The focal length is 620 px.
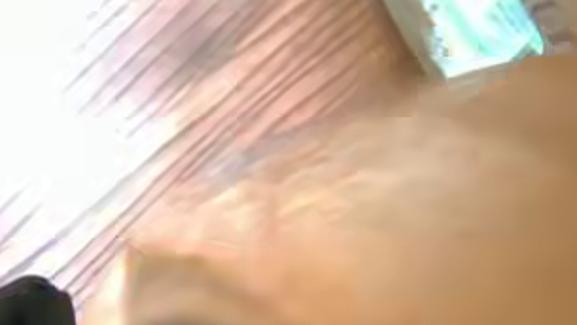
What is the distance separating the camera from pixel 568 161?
323 mm

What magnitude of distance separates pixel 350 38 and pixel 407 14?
3.0 cm

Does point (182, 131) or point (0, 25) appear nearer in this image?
point (0, 25)

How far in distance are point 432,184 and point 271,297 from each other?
0.097 m

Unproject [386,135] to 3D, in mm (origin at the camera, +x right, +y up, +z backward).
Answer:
(48, 14, -298)

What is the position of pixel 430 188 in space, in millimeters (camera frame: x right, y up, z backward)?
(71, -13, -305)

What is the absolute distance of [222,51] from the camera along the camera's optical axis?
0.871 ft

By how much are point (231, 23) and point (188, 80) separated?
1.26 inches

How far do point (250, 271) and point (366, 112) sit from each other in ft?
0.297

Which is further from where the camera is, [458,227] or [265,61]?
[458,227]

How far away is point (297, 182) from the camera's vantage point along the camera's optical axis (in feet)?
0.913

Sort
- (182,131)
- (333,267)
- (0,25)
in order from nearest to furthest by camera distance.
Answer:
(0,25)
(182,131)
(333,267)

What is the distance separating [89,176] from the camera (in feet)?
0.799

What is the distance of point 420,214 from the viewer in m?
0.302

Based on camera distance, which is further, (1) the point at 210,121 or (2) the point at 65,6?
(1) the point at 210,121

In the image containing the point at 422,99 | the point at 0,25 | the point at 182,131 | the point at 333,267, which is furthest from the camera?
the point at 422,99

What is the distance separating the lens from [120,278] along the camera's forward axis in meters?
0.247

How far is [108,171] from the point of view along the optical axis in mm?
246

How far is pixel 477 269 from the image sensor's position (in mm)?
308

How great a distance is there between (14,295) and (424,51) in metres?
0.236

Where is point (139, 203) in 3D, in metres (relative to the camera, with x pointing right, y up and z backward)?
(-0.057, -0.015, -0.251)

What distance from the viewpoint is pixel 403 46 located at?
0.305 metres

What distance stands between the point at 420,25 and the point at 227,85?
9.6 cm
